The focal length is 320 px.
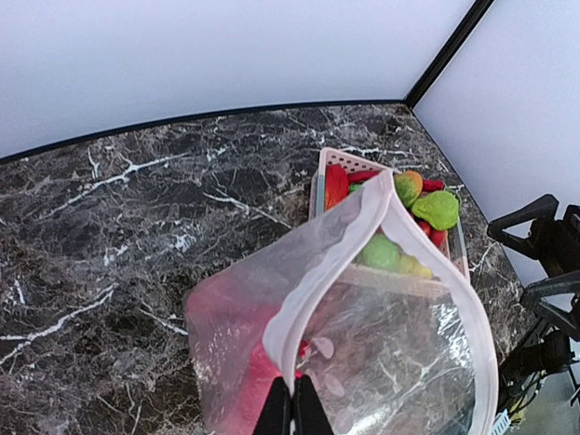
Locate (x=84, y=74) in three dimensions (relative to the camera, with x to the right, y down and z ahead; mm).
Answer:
(-331, -231, 405)

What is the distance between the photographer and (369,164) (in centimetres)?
55.0

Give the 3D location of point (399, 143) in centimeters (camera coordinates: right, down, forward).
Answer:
(27.2, -18.2, 74.5)

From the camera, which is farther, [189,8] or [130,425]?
[189,8]

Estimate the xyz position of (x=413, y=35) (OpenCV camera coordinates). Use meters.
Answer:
(0.308, -0.449, 0.664)

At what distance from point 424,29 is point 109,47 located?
0.701 metres

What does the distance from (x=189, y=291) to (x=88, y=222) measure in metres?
0.191

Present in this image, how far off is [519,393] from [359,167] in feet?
1.962

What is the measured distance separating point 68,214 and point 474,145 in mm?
948

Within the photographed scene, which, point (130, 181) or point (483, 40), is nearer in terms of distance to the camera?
point (130, 181)

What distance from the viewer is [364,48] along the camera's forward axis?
649 mm

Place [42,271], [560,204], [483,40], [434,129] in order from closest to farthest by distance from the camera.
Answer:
1. [42,271]
2. [560,204]
3. [483,40]
4. [434,129]

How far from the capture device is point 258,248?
0.492m

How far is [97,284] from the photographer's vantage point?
38.2 centimetres

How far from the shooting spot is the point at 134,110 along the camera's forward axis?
52.4cm

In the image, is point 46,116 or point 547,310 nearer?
point 547,310

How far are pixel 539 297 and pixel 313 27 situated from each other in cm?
57.8

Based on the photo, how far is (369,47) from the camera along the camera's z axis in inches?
25.58

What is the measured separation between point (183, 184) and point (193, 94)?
0.193 meters

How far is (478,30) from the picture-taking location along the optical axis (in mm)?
654

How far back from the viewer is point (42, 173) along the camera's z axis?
0.425m

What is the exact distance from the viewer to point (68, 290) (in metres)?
0.363

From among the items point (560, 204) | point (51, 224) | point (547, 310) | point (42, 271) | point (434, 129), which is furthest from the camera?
point (434, 129)
